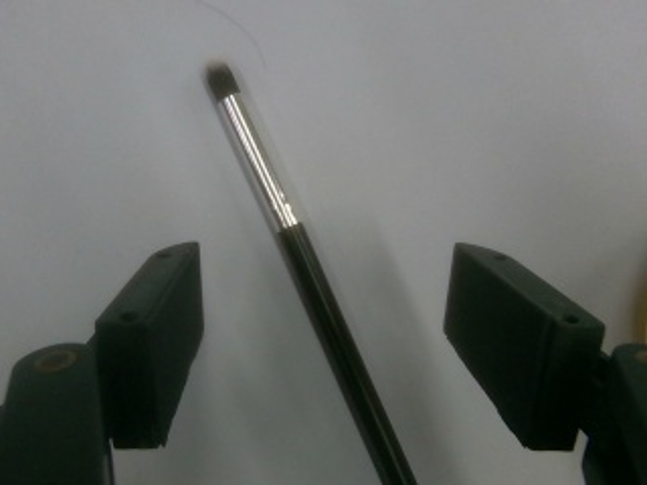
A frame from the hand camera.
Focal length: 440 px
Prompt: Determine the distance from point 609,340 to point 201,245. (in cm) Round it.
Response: 12 centimeters

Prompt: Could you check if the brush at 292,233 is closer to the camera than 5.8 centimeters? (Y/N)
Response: N

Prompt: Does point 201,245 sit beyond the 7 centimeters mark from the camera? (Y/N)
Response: Y

